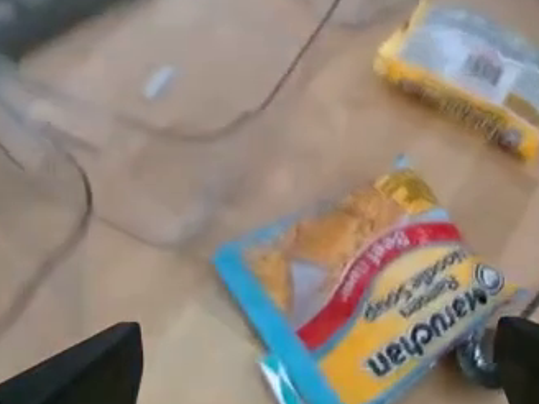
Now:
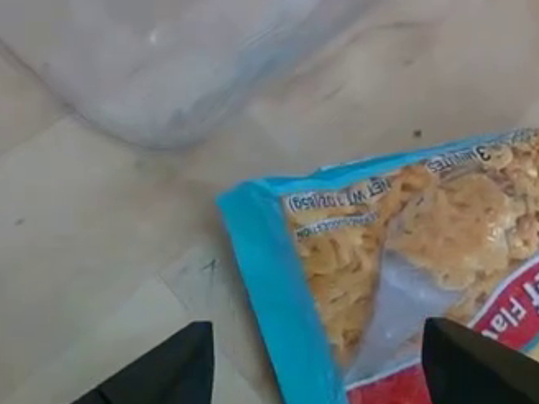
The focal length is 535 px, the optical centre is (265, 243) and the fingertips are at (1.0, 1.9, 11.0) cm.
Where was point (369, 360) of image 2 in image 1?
[299, 310]
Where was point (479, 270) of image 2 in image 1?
[339, 253]
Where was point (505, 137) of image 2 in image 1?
[350, 190]
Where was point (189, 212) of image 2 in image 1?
[201, 270]
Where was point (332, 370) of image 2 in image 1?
[284, 320]
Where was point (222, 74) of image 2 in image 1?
[201, 205]
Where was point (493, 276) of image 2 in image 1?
[348, 255]
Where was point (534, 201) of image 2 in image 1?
[367, 214]
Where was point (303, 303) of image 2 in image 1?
[260, 292]
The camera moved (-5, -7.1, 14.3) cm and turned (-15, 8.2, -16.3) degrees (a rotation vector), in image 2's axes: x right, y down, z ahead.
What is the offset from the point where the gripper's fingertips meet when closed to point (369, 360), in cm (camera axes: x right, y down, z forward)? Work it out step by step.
In image 1: (299, 310)
Lens distortion: small
Without the rotation = (299, 310) rotated by (15, -8.2, 16.3) degrees = (223, 167)
Disparity in y = 167 - 360 = -193 px
Pixels from centre = 167 - 243 = -76 px
Depth = (focal length × move down - pixels from centre × move ahead) / disparity = (535 × (-7.1) - (-76) × 14.3) / (-193) = (-3798.5 - (-1086.8)) / (-193) = -2711.7 / (-193) = 14.1 cm
Right of the camera = (x - centre x) × depth / focal length = (369 - 265) × 14.1 / 535 = 2.7 cm
Down from the camera = (y - centre y) × depth / focal length = (360 - 243) × 14.1 / 535 = 3.1 cm
From the fingertips = (right, down, depth) - fingertips = (2.7, 3.1, 14.1) - (1.0, 1.9, 11.0) = (1.7, 1.2, 3.1) cm
Between the fingers? no
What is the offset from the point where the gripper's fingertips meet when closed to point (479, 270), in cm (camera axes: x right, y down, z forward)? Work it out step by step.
In image 1: (339, 253)
Lens distortion: small
Without the rotation = (339, 253) rotated by (15, -8.2, 16.3) degrees = (278, 123)
Disparity in x = 278 - 479 = -201 px
Pixels from centre = 278 - 265 = 13 px
Depth = (focal length × move right - pixels from centre × move ahead) / disparity = (535 × (-5) - 13 × 14.3) / (-201) = (-2675 - 185.9) / (-201) = -2860.9 / (-201) = 14.2 cm
Right of the camera = (x - centre x) × depth / focal length = (479 - 265) × 14.2 / 535 = 5.7 cm
Down from the camera = (y - centre y) × depth / focal length = (270 - 243) × 14.2 / 535 = 0.7 cm
From the fingertips = (right, down, depth) - fingertips = (5.7, 0.7, 14.2) - (1.0, 1.9, 11.0) = (4.7, -1.2, 3.2) cm
Between the fingers? no
